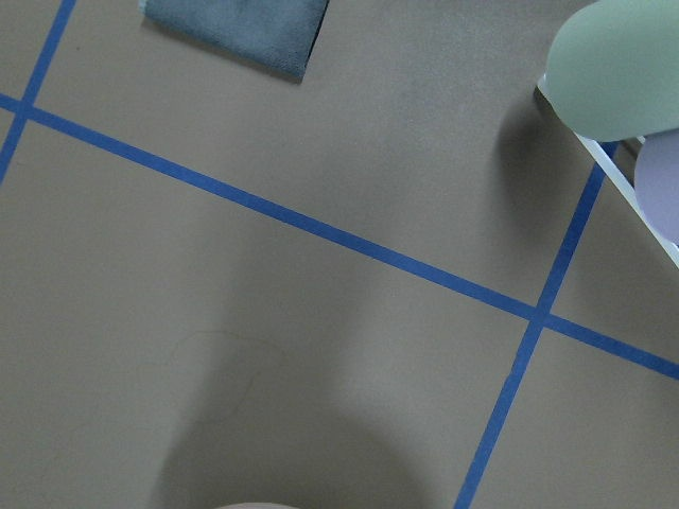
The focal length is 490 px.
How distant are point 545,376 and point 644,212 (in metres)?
0.125

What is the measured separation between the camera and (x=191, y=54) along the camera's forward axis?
1.151 ft

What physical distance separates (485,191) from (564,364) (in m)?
0.129

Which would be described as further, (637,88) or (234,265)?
(234,265)

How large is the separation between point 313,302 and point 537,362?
6.21 inches

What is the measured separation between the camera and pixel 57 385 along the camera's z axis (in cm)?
35.2

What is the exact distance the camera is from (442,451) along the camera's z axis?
0.335 metres

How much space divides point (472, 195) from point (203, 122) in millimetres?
196

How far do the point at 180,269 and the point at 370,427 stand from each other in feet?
0.568

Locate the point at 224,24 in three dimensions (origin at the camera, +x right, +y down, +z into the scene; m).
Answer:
(-0.081, -0.159, 0.341)

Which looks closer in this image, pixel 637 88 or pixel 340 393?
pixel 637 88

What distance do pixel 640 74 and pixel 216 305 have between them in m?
0.283

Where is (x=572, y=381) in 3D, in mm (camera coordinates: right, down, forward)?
(156, 87, 331)

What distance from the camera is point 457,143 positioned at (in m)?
0.339

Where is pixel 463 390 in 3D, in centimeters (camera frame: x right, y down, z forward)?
(8.4, 9.4, 33.5)

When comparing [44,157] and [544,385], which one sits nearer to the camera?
[544,385]

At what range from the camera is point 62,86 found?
1.170 feet

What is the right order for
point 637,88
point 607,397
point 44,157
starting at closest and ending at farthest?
point 637,88 < point 607,397 < point 44,157

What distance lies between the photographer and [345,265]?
342mm

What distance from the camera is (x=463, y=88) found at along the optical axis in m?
0.339

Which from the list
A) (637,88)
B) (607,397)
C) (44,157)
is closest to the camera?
(637,88)

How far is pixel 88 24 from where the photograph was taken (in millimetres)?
356

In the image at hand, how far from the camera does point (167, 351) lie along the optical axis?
34.8 centimetres
